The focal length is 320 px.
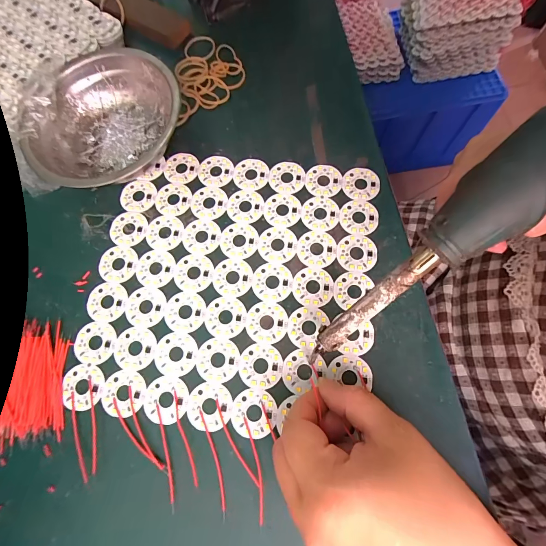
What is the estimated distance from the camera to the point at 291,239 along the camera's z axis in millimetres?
250

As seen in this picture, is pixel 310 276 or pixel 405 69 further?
pixel 405 69

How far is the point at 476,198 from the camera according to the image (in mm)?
160

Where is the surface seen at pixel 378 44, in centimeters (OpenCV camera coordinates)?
(29.3, -63.1, 87.3)

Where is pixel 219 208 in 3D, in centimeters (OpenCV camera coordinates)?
(-4.4, -5.3, 26.2)

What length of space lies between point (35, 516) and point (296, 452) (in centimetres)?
17.9

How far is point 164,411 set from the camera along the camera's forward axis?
0.712 ft

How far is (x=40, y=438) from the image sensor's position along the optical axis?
21.3 centimetres

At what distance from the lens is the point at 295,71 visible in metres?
0.299

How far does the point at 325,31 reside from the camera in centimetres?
30.7

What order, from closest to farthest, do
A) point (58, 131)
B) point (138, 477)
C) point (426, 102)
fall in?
point (138, 477) → point (58, 131) → point (426, 102)

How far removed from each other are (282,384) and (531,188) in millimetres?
180

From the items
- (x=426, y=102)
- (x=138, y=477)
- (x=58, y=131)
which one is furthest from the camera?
(x=426, y=102)

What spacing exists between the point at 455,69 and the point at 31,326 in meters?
1.109

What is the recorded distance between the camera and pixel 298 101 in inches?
11.45

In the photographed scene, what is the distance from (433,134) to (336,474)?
107.6 cm

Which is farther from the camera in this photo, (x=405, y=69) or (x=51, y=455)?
(x=405, y=69)

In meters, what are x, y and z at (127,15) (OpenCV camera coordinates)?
(-0.147, -0.260, 0.318)

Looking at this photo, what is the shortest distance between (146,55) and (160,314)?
0.213 m

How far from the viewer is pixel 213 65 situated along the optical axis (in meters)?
0.305

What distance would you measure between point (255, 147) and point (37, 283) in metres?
0.210

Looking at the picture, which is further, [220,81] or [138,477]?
[220,81]

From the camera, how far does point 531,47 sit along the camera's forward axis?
4.169 feet
